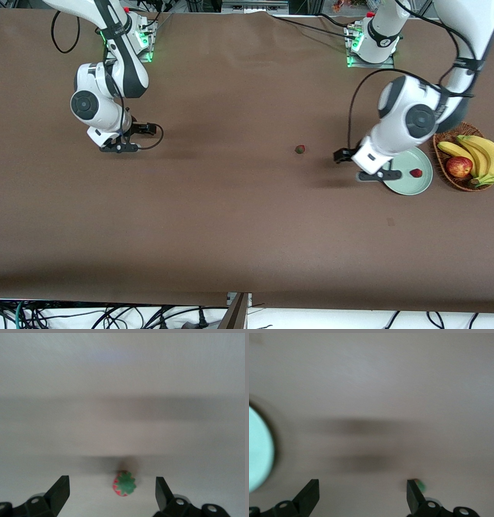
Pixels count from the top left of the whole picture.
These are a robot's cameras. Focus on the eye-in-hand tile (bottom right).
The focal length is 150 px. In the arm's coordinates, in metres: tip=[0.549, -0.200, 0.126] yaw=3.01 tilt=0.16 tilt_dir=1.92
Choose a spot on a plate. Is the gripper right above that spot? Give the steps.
Plate: at (259, 448)
Spot straight below the gripper: (362, 442)
Gap right in the picture ≈ -0.191 m
Gap up in the picture ≈ 0.002 m
Picture right, in the arm's axes = (cos(yaw), sin(yaw)) = (cos(3.01), sin(3.01)) = (-0.991, 0.131)
Picture up, in the arm's axes = (-sin(yaw), cos(yaw)) = (-0.131, -0.991)
Move = gap right * picture right + gap up * picture up = -0.191 * (-0.991, 0.131) + 0.002 * (-0.131, -0.991) = (0.189, -0.027) m
Target = tip + move = (0.549, -0.200) + (0.189, -0.027) = (0.738, -0.227) m
Length of the move = sqrt(0.189^2 + (-0.027)^2) = 0.191 m
Lined up (within 0.02 m)? 0.191 >= 0.02, so no
